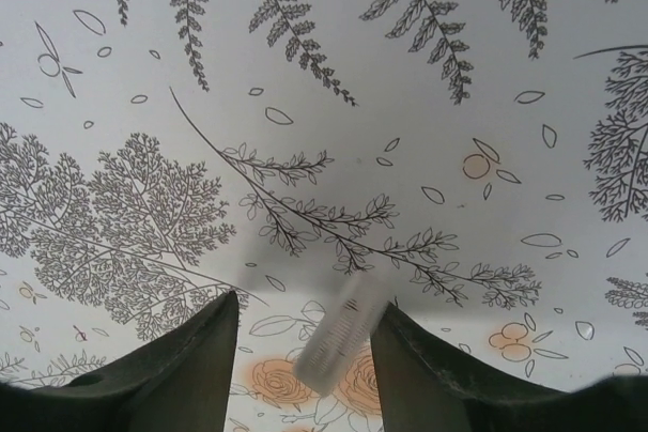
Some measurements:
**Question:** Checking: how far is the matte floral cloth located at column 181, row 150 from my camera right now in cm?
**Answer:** 13.4 centimetres.

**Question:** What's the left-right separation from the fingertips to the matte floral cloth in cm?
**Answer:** 3.9 centimetres left.

